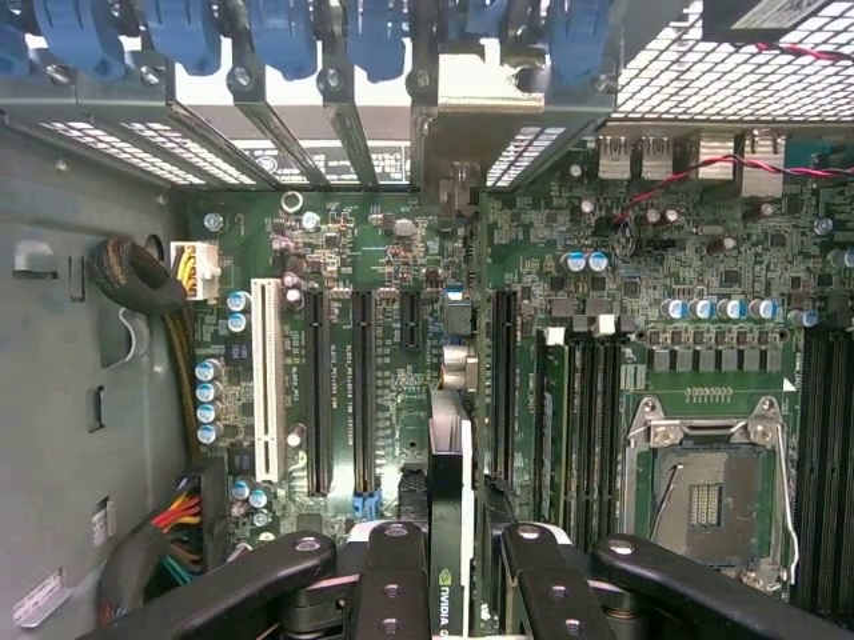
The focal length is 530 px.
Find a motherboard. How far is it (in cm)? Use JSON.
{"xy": [618, 346], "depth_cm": 22.9}
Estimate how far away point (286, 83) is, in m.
0.118
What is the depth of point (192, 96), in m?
0.120
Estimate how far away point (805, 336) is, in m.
0.237
